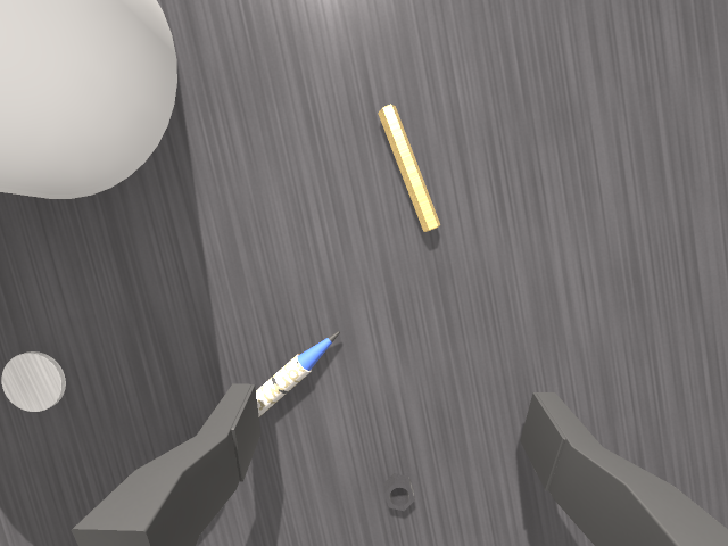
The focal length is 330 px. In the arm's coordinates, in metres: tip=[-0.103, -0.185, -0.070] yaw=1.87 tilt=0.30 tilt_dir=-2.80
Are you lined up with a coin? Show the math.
Coin: pixel (33, 381)
Where the gripper would land: (390, 399)
Offset right in the image: about -0.127 m
Offset up in the image: about 0.003 m
Image right, in the arm's axes = (cos(yaw), sin(yaw)) = (cos(1.87), sin(1.87)) = (-0.295, 0.956)
Image up, in the arm's axes = (-sin(yaw), cos(yaw)) = (-0.956, -0.295)
Move = offset right * image right + offset up * image up = -0.127 * (-0.295, 0.956) + 0.003 * (-0.956, -0.295) = (0.035, -0.122) m
Goal = tip + move = (-0.103, -0.185) + (0.035, -0.122) = (-0.068, -0.307) m
Distance to move = sqrt(0.035^2 + (-0.122)^2) = 0.127 m
Lined up (within 0.02 m)? 0.127 >= 0.02, so no
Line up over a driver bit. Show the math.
Driver bit: pixel (408, 167)
Where the gripper would land: (390, 399)
Offset right in the image: about 0.003 m
Offset up in the image: about 0.080 m
Image right, in the arm's axes = (cos(yaw), sin(yaw)) = (cos(1.87), sin(1.87)) = (-0.295, 0.956)
Image up, in the arm's axes = (-sin(yaw), cos(yaw)) = (-0.956, -0.295)
Move = offset right * image right + offset up * image up = 0.003 * (-0.295, 0.956) + 0.080 * (-0.956, -0.295) = (-0.077, -0.021) m
Goal = tip + move = (-0.103, -0.185) + (-0.077, -0.021) = (-0.180, -0.206) m
Distance to move = sqrt((-0.077)^2 + (-0.021)^2) = 0.080 m
Already lined up (within 0.02 m)? 0.080 >= 0.02, so no
